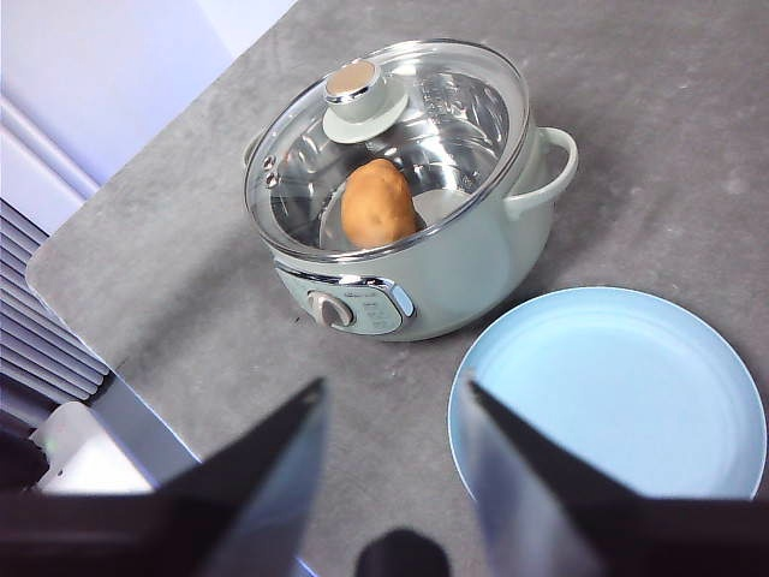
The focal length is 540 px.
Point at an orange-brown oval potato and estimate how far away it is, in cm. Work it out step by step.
Location: (377, 207)
Edges: (342, 215), (409, 192)
Span in pixels = √((409 - 342)² + (215 - 192)²) = 71 px
Real span ≈ 6.0 cm
Distance = focal length · real span / span in pixels = 540 · 6.0 / 71 = 45.6 cm
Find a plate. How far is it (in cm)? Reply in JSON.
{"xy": [615, 372], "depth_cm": 39.9}
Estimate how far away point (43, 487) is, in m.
0.518
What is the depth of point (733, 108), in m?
0.499
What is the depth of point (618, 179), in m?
0.501
